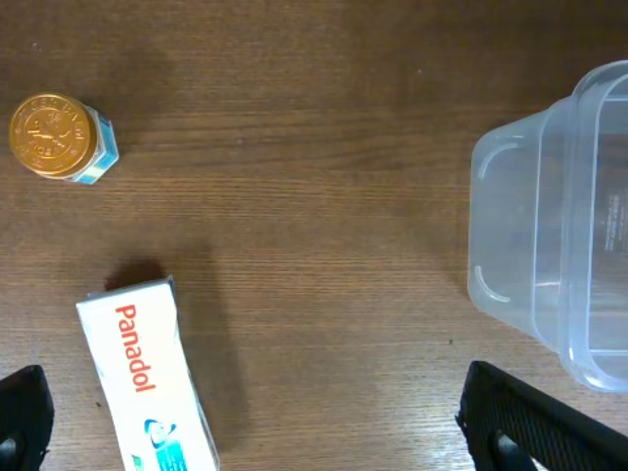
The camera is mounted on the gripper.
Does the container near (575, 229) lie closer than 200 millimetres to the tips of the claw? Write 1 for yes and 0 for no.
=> 1
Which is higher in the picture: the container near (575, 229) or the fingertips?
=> the container near (575, 229)
